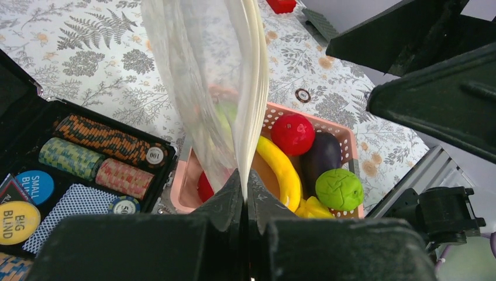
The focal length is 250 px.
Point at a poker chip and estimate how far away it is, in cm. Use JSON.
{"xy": [62, 155], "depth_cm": 32.8}
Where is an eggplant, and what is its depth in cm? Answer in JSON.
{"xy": [321, 159], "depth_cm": 44.0}
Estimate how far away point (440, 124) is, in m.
0.11
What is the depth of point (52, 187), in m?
0.34
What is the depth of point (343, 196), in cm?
37.0
